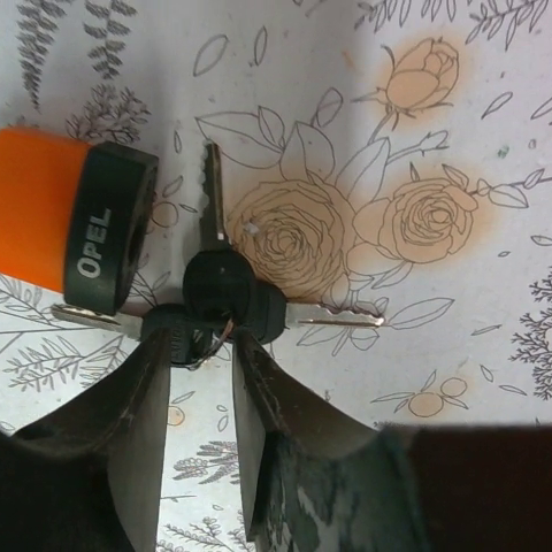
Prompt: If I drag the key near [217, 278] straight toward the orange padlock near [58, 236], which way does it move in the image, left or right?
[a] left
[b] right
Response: [a] left

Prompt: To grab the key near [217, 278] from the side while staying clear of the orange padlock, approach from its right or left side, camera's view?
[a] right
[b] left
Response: [a] right

